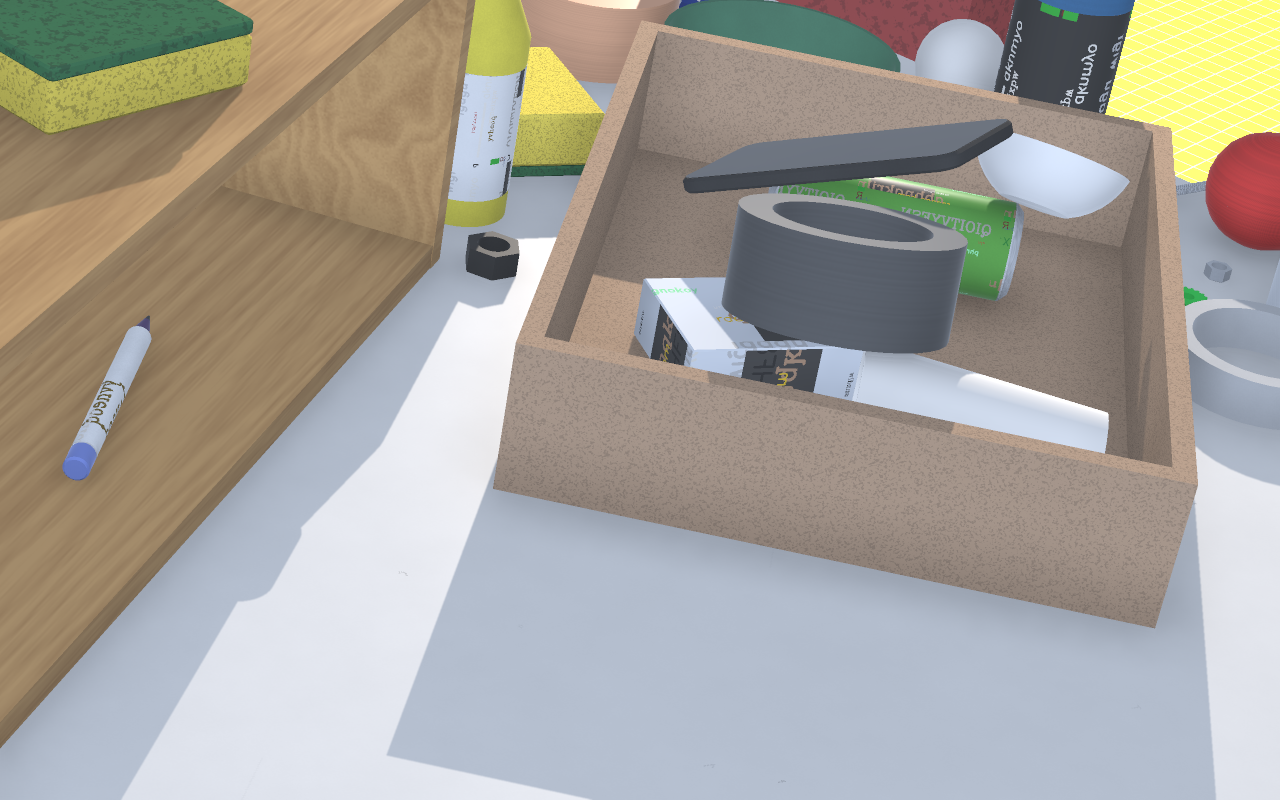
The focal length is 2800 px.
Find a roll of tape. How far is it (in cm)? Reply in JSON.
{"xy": [843, 273], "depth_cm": 124.9}
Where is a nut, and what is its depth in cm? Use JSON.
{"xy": [492, 255], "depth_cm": 141.9}
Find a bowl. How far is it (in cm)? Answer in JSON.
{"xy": [1049, 177], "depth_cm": 142.5}
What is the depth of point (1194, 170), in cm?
340.3
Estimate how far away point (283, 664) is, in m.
1.110
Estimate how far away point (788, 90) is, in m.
1.559
